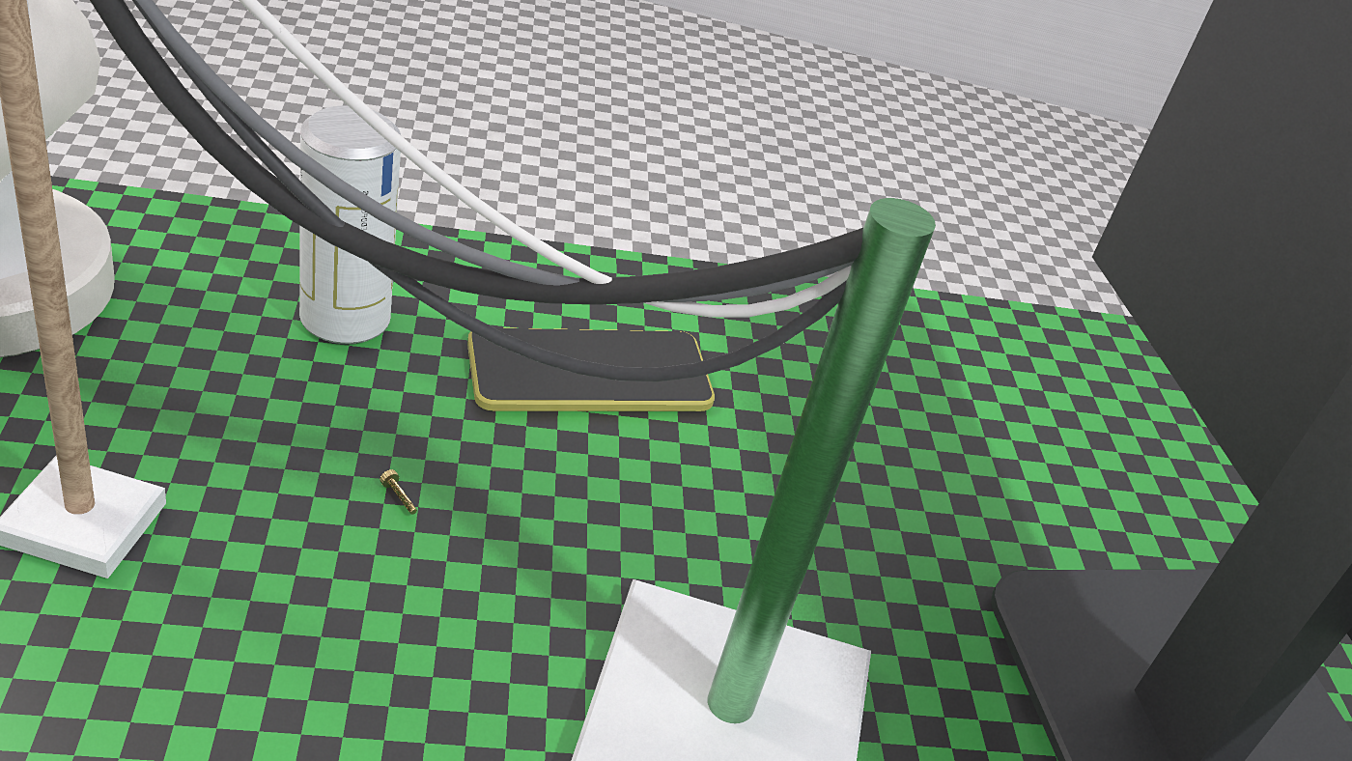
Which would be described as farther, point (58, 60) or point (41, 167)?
point (58, 60)

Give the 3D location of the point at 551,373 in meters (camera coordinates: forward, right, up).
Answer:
(0.780, -0.074, 0.004)

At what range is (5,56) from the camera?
1.555 ft

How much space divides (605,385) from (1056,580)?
279 mm

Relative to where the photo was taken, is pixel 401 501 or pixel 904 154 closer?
pixel 401 501

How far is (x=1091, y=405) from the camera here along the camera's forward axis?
0.870 metres

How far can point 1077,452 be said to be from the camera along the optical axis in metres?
0.829

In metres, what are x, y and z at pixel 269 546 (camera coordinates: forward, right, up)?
(0.652, -0.202, -0.082)

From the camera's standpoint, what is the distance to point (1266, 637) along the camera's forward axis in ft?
1.898

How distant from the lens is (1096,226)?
8.549 ft

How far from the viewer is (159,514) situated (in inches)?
25.76

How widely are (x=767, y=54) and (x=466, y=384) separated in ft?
7.527

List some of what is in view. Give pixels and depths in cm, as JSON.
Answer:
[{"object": "phone", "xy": [574, 392], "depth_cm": 77.0}]

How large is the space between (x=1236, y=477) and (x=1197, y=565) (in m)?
0.100

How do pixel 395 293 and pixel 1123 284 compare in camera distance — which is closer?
pixel 1123 284

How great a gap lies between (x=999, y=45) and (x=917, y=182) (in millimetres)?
544

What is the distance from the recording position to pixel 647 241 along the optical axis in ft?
7.440

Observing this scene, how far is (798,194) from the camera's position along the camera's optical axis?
8.149ft
